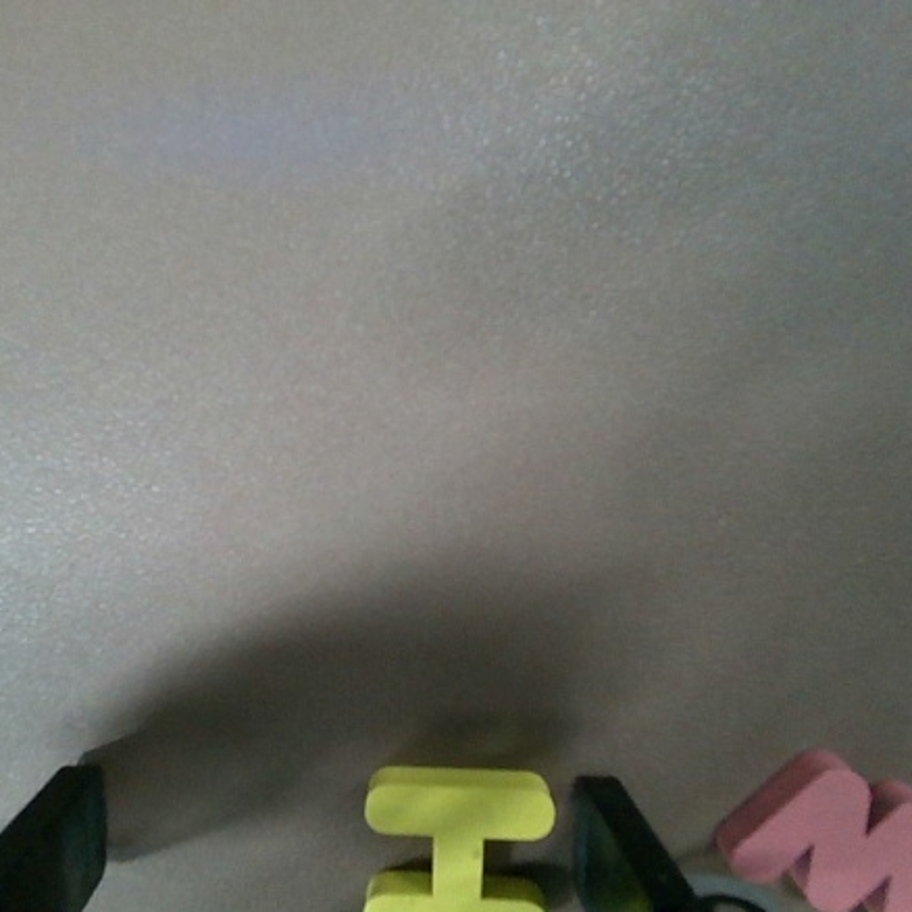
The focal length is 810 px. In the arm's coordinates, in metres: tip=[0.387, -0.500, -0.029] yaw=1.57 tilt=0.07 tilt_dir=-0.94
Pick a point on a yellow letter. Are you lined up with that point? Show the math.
Yellow letter: pixel (459, 881)
Going straight down, the gripper lands at: (341, 813)
Gap right in the image ≈ 0.023 m
Gap up in the image ≈ 0.002 m
Image right, in the arm's axes = (cos(yaw), sin(yaw)) = (cos(1.57), sin(1.57)) = (0.001, 1.000)
Image up, in the arm's axes = (-sin(yaw), cos(yaw)) = (-1.000, 0.001)
Move = gap right · image right + gap up · image up = 0.023 · (0.001, 1.000) + 0.002 · (-1.000, 0.001) = (-0.002, 0.023) m
Goal = tip + move = (0.387, -0.500) + (-0.002, 0.023) = (0.385, -0.477) m
Distance to move = √((-0.002)² + 0.023²) = 0.023 m
Lined up (within 0.02 m)? 0.023 ≥ 0.02, so no
